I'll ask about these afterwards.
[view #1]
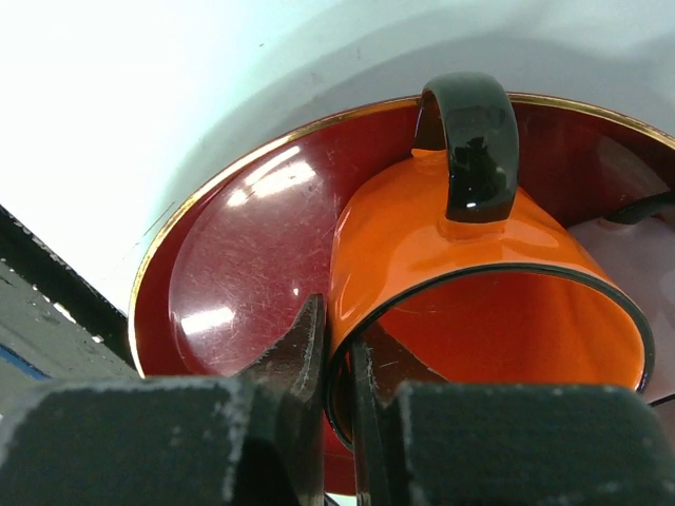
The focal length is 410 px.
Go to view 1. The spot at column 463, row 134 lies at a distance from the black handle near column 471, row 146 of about 3 millimetres.
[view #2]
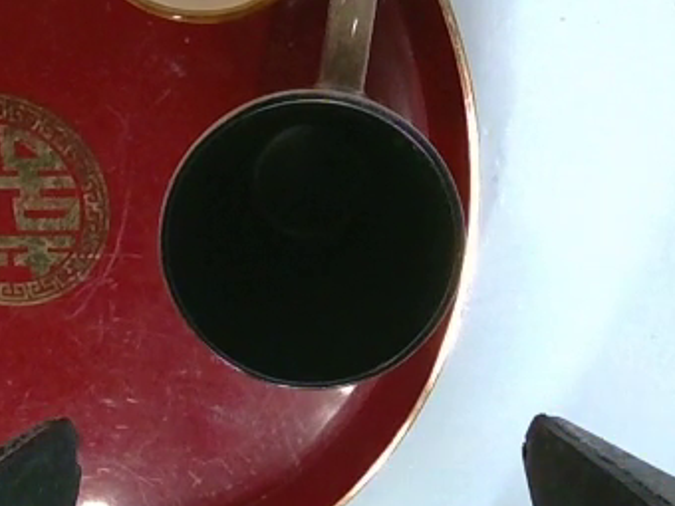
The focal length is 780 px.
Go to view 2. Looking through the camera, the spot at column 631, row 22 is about 247 millimetres away.
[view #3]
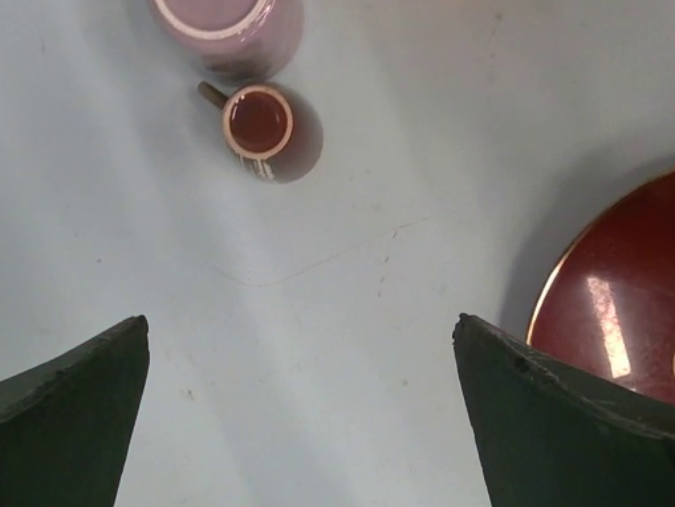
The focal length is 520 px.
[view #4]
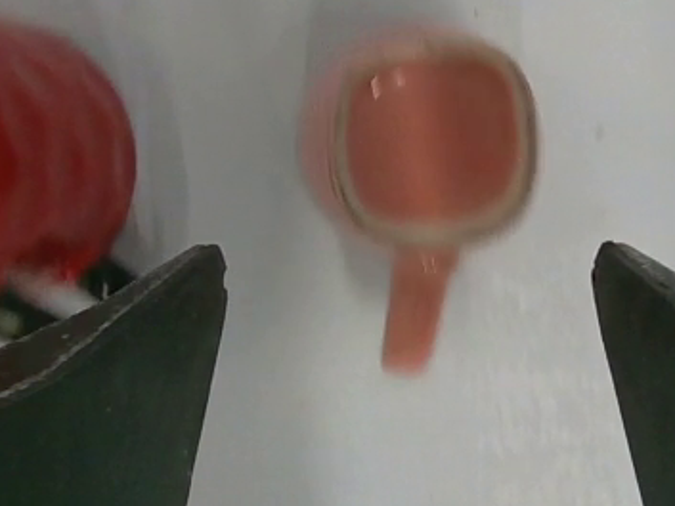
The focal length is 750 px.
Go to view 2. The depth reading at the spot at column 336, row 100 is 161 millimetres.
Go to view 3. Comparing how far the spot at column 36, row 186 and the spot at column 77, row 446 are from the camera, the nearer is the spot at column 77, row 446.
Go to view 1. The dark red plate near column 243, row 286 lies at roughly 205 millimetres from the camera.
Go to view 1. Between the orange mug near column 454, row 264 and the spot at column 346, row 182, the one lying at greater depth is the spot at column 346, row 182.
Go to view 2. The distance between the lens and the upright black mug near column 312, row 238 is 243 millimetres.
